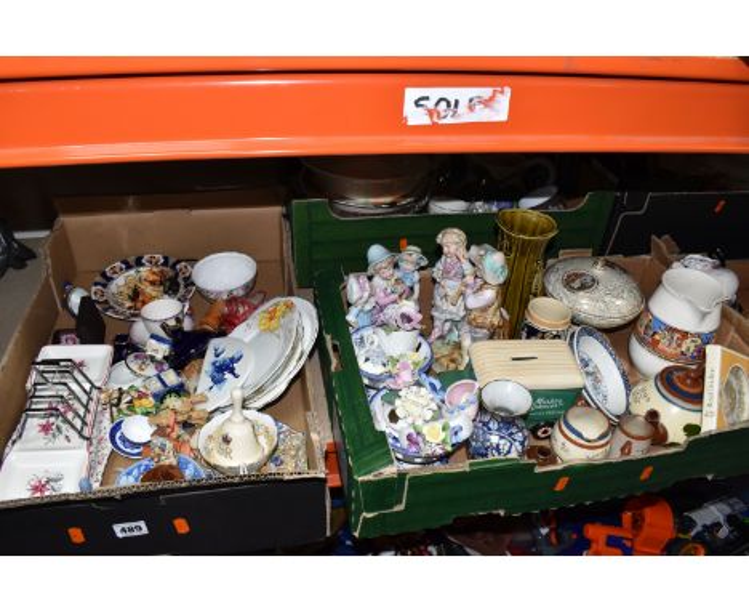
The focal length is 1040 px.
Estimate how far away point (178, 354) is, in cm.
188.4
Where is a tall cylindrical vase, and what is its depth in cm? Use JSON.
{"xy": [524, 258], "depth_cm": 179.4}
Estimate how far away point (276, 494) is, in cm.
156.2
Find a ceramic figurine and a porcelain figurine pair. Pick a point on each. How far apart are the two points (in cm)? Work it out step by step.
Ceramic figurine: pixel (484, 298), depth ≈ 173.6 cm
Porcelain figurine pair: pixel (466, 292), depth ≈ 173.1 cm
Offset across the image ≈ 3.2 cm
Depth offset = 173.6 - 173.1 = 0.5 cm
Distance = sqrt(offset across the image^2 + depth offset^2) = sqrt(3.2^2 + 0.5^2) = 3.2 cm
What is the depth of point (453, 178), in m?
2.057
